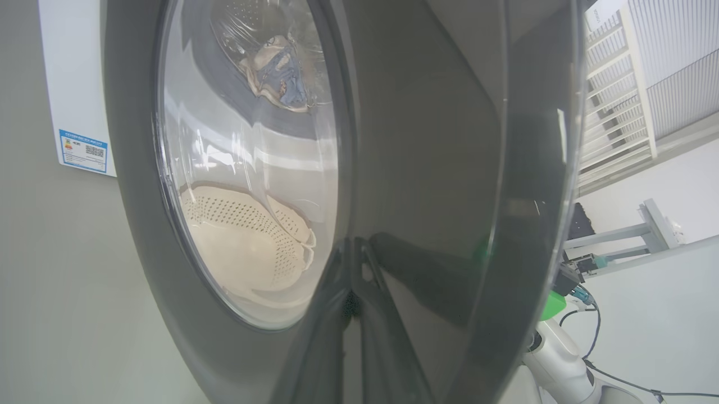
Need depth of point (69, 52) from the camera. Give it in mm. Relative to the camera, point (69, 52) sits at a depth of 322 mm.
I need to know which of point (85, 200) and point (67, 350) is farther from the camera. For point (85, 200) versus point (67, 350), the deeper object is point (85, 200).
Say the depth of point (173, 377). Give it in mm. Point (173, 377) lies at roughly 498 mm from the camera.
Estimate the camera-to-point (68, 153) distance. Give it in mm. The camera sees point (68, 153) at a depth of 474 mm.
